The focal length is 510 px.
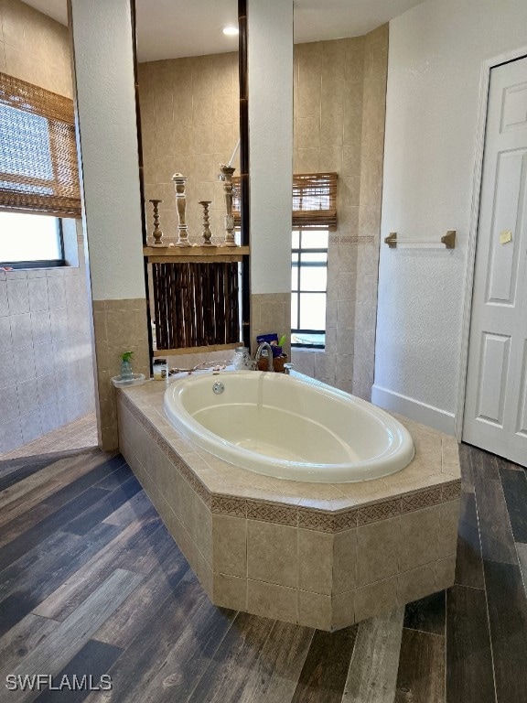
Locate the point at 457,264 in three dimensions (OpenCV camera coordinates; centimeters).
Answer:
(122, -55, 322)

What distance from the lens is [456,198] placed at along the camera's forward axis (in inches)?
125

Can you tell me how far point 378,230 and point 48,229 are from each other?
2.54 metres

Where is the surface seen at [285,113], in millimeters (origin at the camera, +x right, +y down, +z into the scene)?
(136, -1511, 3238)

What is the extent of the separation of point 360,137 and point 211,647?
3.51 meters

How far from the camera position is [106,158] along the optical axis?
288 cm

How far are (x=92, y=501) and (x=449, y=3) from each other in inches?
137

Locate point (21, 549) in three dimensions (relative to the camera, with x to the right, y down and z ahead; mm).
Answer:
(-1010, 826, 2131)

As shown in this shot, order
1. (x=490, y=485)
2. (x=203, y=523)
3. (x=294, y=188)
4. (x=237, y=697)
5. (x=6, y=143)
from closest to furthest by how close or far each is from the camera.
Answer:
(x=237, y=697)
(x=203, y=523)
(x=490, y=485)
(x=6, y=143)
(x=294, y=188)

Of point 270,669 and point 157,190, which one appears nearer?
point 270,669

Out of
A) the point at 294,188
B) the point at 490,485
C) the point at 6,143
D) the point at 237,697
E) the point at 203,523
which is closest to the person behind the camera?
the point at 237,697

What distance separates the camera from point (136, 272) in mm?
3057

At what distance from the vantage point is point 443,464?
6.38 feet

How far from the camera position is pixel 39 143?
11.7 feet

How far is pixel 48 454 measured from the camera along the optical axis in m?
3.06

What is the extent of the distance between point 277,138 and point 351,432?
1934 mm

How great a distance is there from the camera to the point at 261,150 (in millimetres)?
3219

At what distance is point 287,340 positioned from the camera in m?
3.53

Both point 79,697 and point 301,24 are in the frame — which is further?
point 301,24

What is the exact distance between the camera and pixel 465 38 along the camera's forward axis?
9.87 ft

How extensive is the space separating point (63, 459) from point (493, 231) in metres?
2.84

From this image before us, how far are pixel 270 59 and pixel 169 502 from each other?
8.68ft

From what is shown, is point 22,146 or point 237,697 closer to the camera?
point 237,697
